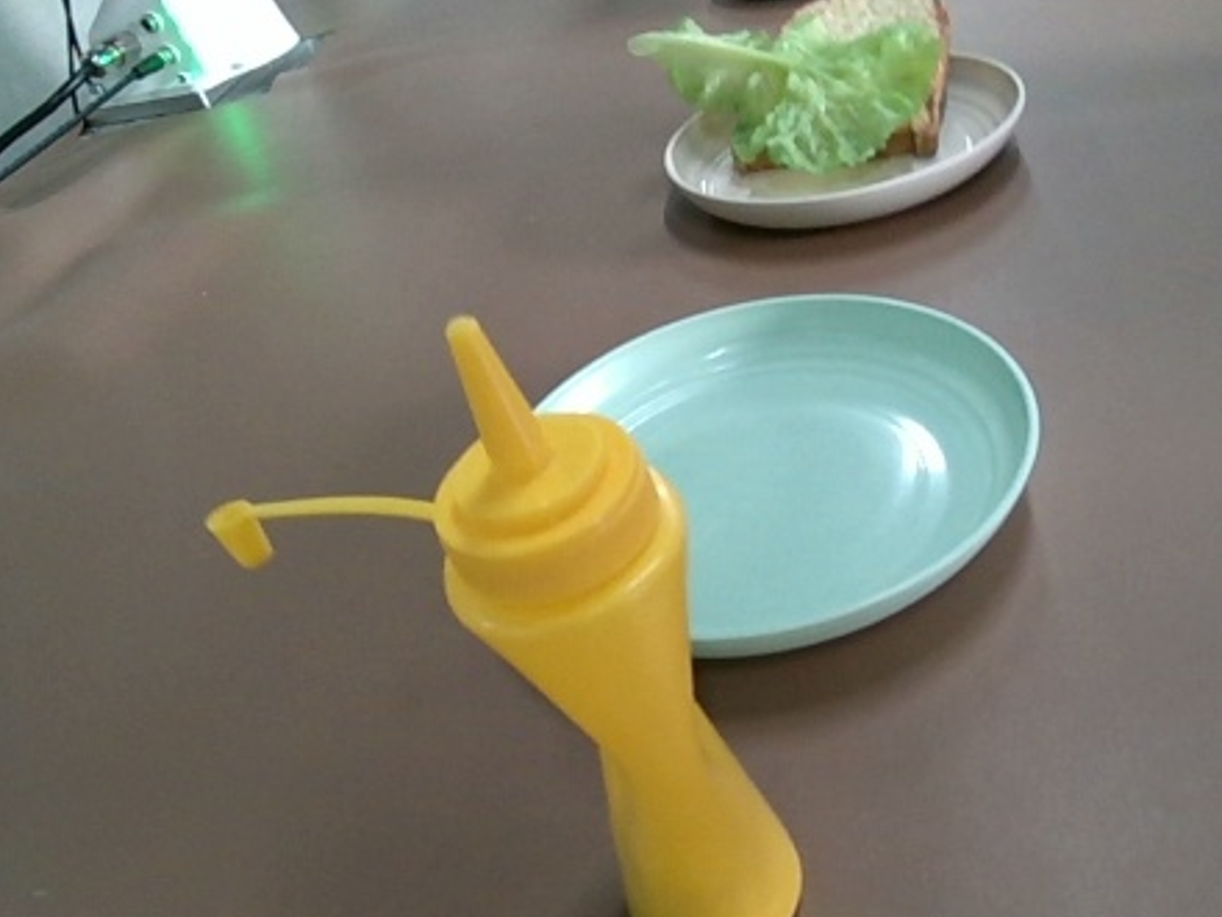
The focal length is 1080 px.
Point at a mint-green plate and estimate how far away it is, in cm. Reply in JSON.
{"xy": [842, 440], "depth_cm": 40.9}
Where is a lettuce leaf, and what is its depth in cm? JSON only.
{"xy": [820, 101], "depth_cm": 58.0}
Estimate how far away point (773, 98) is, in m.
0.594
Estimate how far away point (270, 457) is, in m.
0.509
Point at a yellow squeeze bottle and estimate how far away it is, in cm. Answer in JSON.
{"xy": [559, 529], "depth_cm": 17.3}
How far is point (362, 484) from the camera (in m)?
0.474
